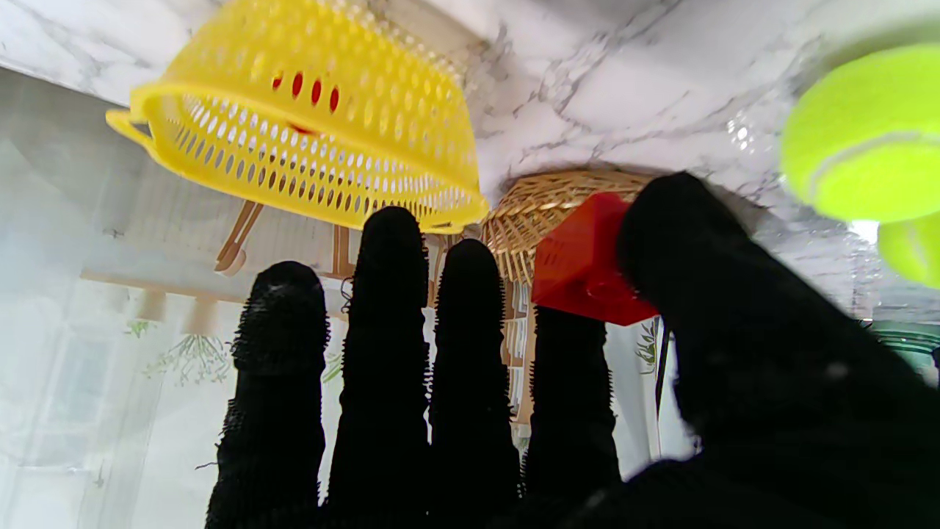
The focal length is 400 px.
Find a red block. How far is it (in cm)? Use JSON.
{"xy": [582, 287], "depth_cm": 9.3}
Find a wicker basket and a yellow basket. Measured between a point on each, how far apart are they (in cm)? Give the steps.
Wicker basket: pixel (543, 199), depth: about 29.6 cm
Yellow basket: pixel (302, 111), depth: about 13.9 cm
Offset across the image: about 11.7 cm
Depth offset = 29.6 - 13.9 = 15.7 cm
Total distance = sqrt(offset across the image^2 + depth offset^2) = sqrt(11.7^2 + 15.7^2) = 19.6 cm
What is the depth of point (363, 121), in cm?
15.4
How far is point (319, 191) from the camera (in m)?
0.291
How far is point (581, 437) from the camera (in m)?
0.103
